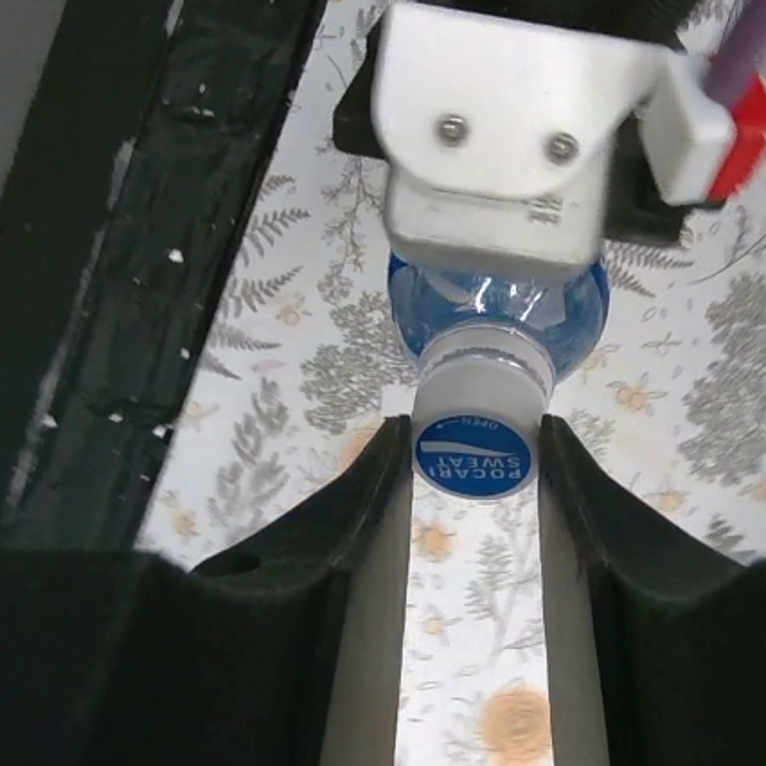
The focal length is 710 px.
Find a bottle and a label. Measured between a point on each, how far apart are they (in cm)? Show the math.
Bottle: pixel (491, 344), depth ≈ 15.7 cm
Label: pixel (472, 455), depth ≈ 14.4 cm
Difference in the image plane ≈ 2.3 cm
Depth difference = 15.7 - 14.4 = 1.3 cm
Total distance = sqrt(difference in the image plane^2 + depth difference^2) = sqrt(2.3^2 + 1.3^2) = 2.6 cm
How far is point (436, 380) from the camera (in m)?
0.149
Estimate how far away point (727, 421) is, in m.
0.396
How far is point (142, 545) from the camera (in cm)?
38.3
